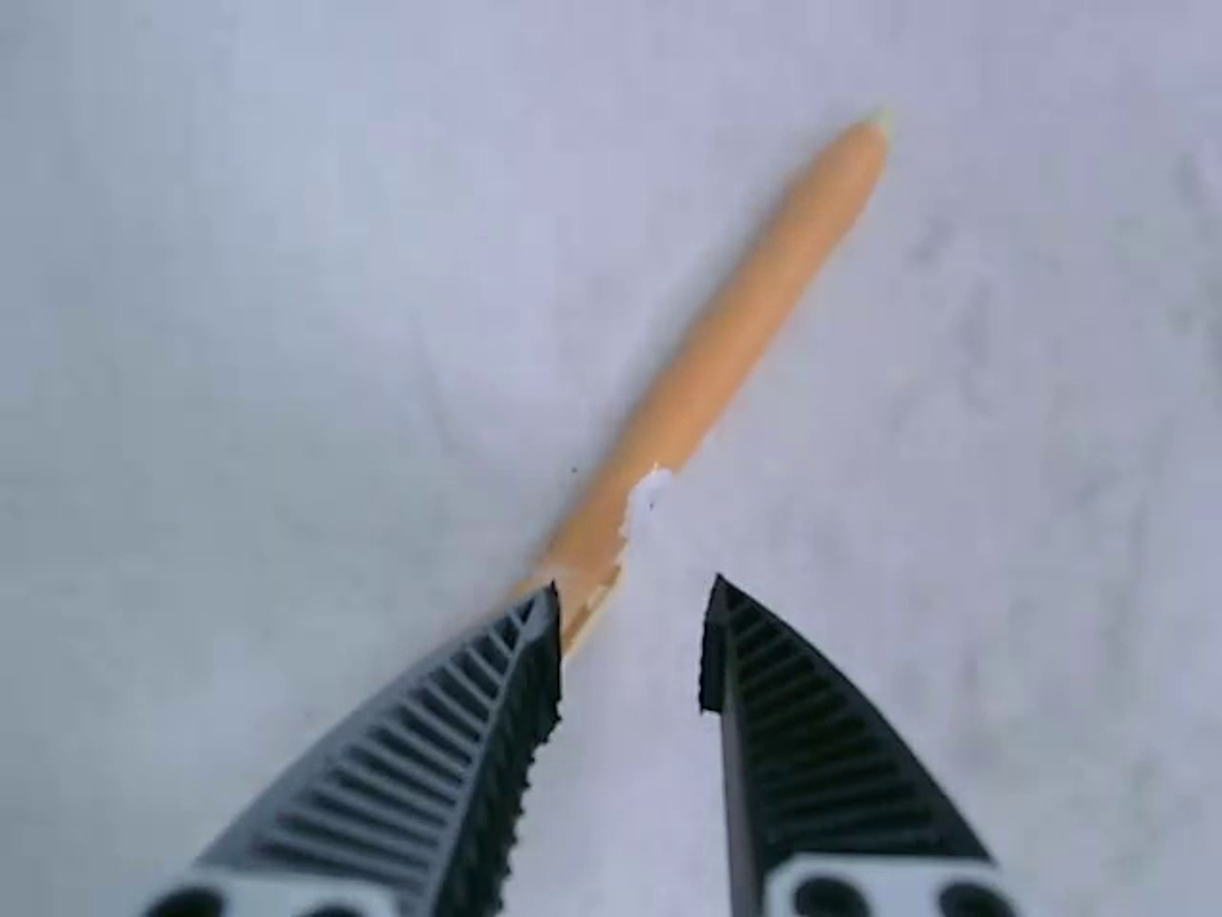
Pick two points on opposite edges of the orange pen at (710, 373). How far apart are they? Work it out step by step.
Actual size ~ 1.2 cm
Edge pixels: (677, 351), (737, 391)
Size in pixels = sqrt((737 - 677)**2 + (391 - 351)**2) = 72 px
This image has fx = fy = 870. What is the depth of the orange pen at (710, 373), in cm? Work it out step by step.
Depth = focal length * actual size / size in pixels = 870 * 1.2 / 72 = 14.5 cm
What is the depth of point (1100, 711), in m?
0.150
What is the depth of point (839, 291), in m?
0.143
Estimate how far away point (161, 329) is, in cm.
14.9
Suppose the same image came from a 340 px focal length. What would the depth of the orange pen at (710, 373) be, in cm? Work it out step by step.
Depth = focal length * actual size / size in pixels = 340 * 1.2 / 72 = 5.7 cm
